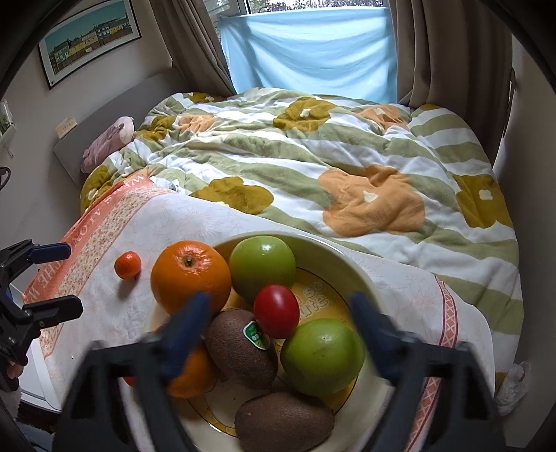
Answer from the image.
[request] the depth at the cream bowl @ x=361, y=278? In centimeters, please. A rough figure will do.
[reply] Around 15 centimeters.
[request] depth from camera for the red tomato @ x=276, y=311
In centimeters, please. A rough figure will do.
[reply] I'd say 12 centimeters.
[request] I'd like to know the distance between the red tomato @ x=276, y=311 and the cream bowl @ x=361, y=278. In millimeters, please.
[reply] I get 70 millimeters.
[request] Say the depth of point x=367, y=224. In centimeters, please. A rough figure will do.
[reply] The camera is 43 centimeters from point x=367, y=224.
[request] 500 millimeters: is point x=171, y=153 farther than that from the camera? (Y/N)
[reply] Y
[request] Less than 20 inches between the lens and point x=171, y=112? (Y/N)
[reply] N
